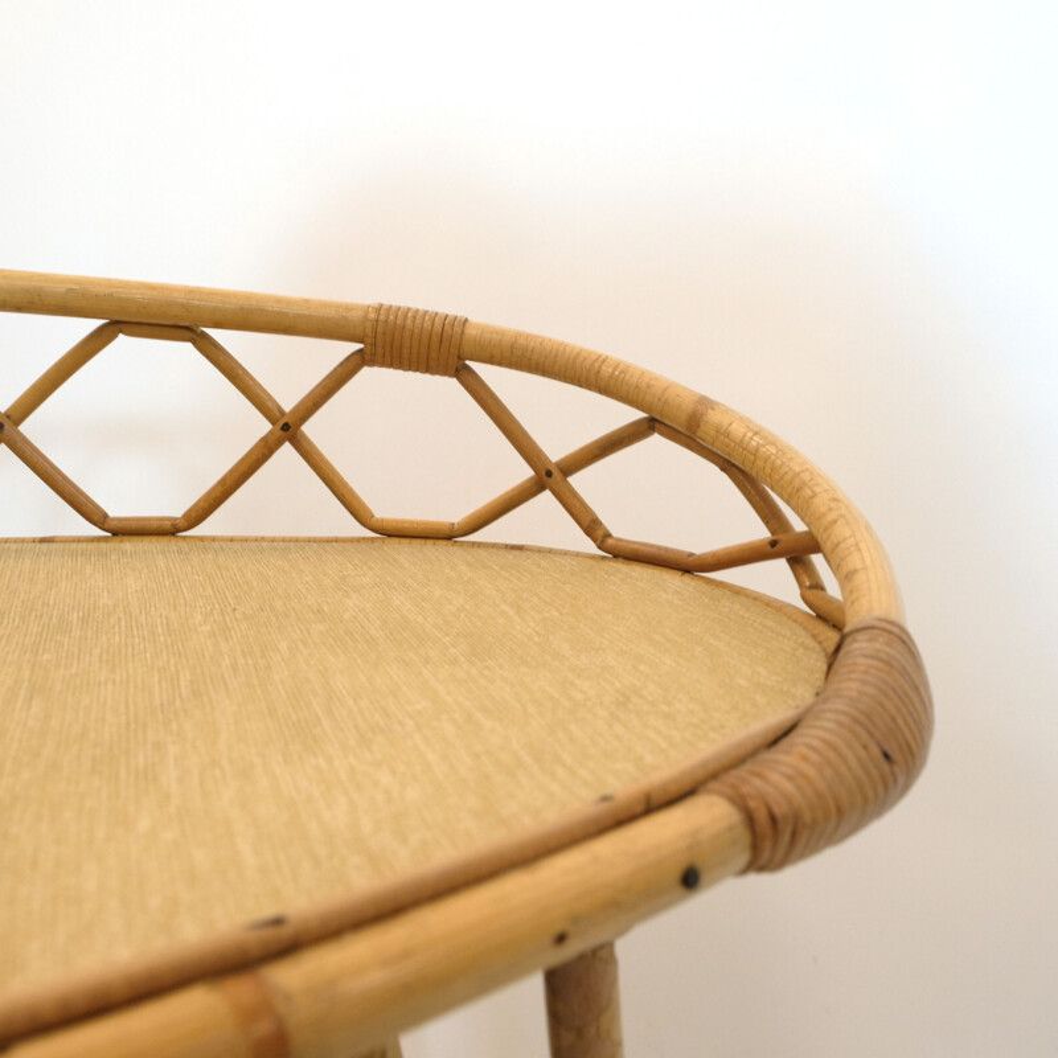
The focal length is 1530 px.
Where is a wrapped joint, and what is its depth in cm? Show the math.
Pixel: (413, 339)
Edge pixels: (366, 333), (460, 344)
Size in pixels = sqrt((460 - 366)**2 + (344 - 333)**2) = 95 px
Physical size ~ 4.4 cm
Distance = focal length * physical size / size in pixels = 1530 * 4.4 / 95 = 70.9 cm
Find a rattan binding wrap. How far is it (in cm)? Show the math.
Pixel: (839, 750)
Edge pixels: (749, 869), (915, 650)
Size in pixels = sqrt((915 - 749)**2 + (869 - 650)**2) = 275 px
Physical size ~ 8.2 cm
Distance = focal length * physical size / size in pixels = 1530 * 8.2 / 275 = 45.6 cm
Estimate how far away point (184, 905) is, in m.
0.39
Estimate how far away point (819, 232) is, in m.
0.95
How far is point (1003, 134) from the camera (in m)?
0.91
